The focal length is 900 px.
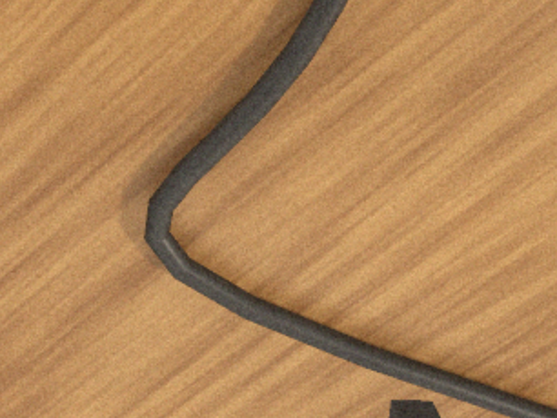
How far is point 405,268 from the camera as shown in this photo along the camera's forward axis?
18.6 cm

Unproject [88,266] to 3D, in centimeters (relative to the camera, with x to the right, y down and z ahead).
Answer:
(-3.9, 1.2, 18.3)

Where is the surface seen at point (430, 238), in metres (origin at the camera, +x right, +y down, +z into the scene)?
(0.031, 0.006, 0.182)

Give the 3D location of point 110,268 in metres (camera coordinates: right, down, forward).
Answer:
(-0.034, 0.012, 0.183)

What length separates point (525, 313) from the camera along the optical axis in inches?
7.63

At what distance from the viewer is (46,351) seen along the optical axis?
19.4cm

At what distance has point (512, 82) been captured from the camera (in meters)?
0.165

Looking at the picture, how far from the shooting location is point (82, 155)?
0.169 meters

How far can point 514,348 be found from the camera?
0.653 ft

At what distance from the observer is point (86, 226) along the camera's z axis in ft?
0.582

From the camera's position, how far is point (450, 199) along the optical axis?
0.178 metres

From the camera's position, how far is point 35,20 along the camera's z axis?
0.155 m
